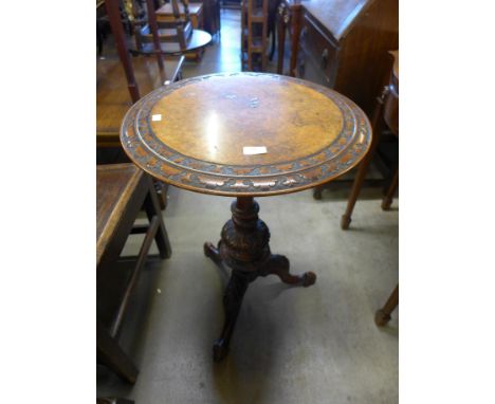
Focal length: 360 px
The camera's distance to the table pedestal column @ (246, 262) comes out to 1.04 metres.
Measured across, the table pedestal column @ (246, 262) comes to 0.32 metres.
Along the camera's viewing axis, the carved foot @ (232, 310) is 1.05 metres out.
